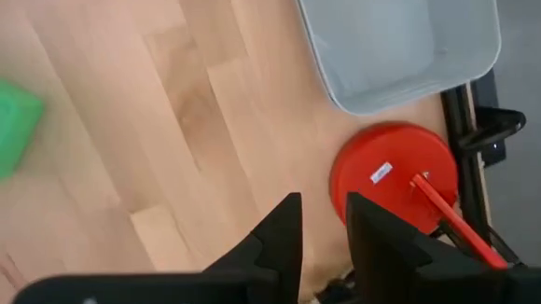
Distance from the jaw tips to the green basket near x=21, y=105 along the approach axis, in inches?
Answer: 7.2 inches forward.
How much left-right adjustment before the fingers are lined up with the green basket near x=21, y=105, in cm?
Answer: From here, 26.8 centimetres left.
